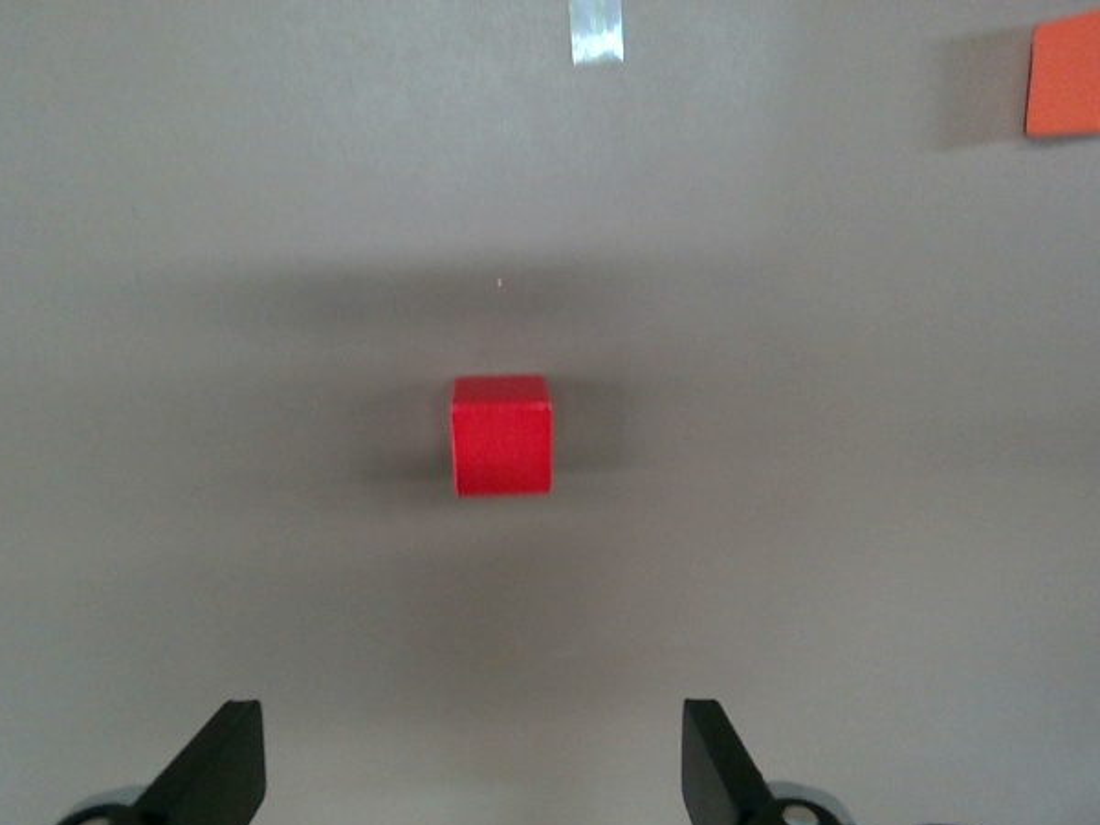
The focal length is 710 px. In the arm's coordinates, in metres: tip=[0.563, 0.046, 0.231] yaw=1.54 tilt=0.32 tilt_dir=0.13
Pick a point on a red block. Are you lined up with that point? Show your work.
Red block: pixel (503, 435)
Spot straight below the gripper: (474, 423)
Gap right in the picture ≈ 0.013 m
Gap up in the picture ≈ -0.008 m
Picture right, in the arm's axes = (cos(yaw), sin(yaw)) = (cos(1.54), sin(1.54)) = (0.031, 1.000)
Picture up, in the arm's axes = (-sin(yaw), cos(yaw)) = (-1.000, 0.031)
Move = gap right × picture right + gap up × picture up = 0.013 × (0.031, 1.000) + (-0.008) × (-1.000, 0.031) = (0.008, 0.013) m
Goal = tip + move = (0.563, 0.046) + (0.008, 0.013) = (0.571, 0.059) m
Length of the move = √(0.008² + 0.013²) = 0.015 m
Lined up (within 0.02 m)? 0.015 < 0.02, so yes
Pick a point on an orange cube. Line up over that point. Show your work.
Orange cube: pixel (1064, 79)
Spot straight below the gripper: (474, 423)
Gap right in the picture ≈ 0.279 m
Gap up in the picture ≈ 0.145 m
Picture right, in the arm's axes = (cos(yaw), sin(yaw)) = (cos(1.54), sin(1.54)) = (0.031, 1.000)
Picture up, in the arm's axes = (-sin(yaw), cos(yaw)) = (-1.000, 0.031)
Move = gap right × picture right + gap up × picture up = 0.279 × (0.031, 1.000) + 0.145 × (-1.000, 0.031) = (-0.136, 0.283) m
Goal = tip + move = (0.563, 0.046) + (-0.136, 0.283) = (0.427, 0.329) m
Length of the move = √((-0.136)² + 0.283²) = 0.314 m
Lined up to begin with (within 0.02 m)? 0.314 ≥ 0.02, so no
